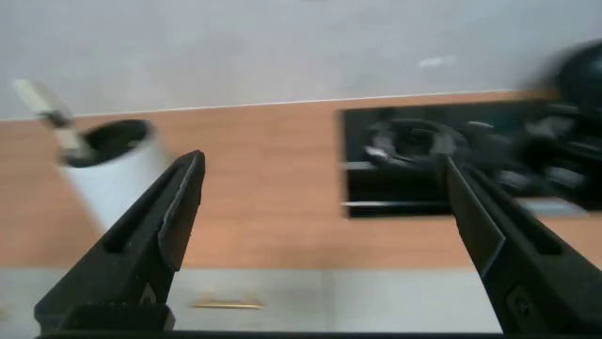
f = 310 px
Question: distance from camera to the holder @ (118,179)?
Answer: 466 mm

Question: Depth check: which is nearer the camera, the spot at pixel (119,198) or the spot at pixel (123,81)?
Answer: The spot at pixel (119,198)

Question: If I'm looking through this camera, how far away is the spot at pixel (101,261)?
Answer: 70 mm

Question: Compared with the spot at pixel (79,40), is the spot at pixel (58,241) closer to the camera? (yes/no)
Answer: Yes

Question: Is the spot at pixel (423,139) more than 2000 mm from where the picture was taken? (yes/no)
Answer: No

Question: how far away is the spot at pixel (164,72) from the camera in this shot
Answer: 917 mm

